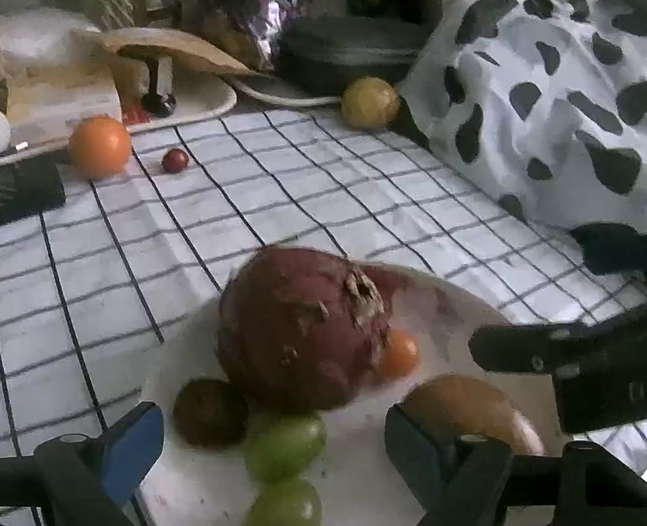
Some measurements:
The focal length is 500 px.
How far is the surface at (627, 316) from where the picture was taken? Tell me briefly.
13.8 centimetres from the camera.
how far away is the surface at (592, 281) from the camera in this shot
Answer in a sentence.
It's about 37.6 centimetres away.
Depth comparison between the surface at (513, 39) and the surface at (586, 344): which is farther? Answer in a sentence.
I think the surface at (513, 39).
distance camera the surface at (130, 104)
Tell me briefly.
Looks like 46.4 centimetres.
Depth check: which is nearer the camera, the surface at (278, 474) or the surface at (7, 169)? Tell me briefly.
The surface at (278, 474), I think.
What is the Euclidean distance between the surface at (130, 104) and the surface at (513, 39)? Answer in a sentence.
It's about 42.7 centimetres.
